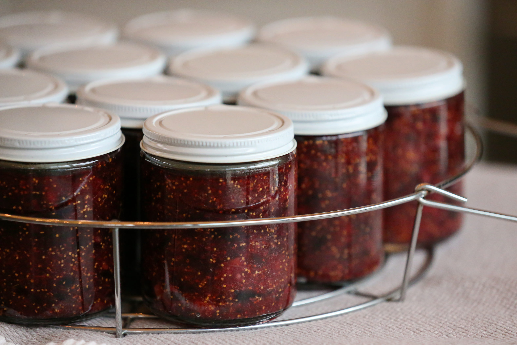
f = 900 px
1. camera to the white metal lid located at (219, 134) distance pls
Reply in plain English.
The white metal lid located at (219, 134) sits 0.418 meters from the camera.
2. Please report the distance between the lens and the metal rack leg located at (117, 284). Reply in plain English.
From where the picture was taken, the metal rack leg located at (117, 284) is about 0.427 meters away.
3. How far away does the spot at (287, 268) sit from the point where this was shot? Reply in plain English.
The spot at (287, 268) sits 0.442 meters from the camera.
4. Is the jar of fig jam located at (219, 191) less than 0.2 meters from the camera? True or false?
False.
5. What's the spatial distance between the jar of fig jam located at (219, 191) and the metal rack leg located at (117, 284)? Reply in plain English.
A string stretched from the jar of fig jam located at (219, 191) to the metal rack leg located at (117, 284) would measure 0.068 meters.
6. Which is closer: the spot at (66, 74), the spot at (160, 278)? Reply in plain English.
In the depth comparison of the spot at (66, 74) and the spot at (160, 278), the closer one is the spot at (160, 278).
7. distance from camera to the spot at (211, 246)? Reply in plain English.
The distance from the camera to the spot at (211, 246) comes out to 0.418 meters.
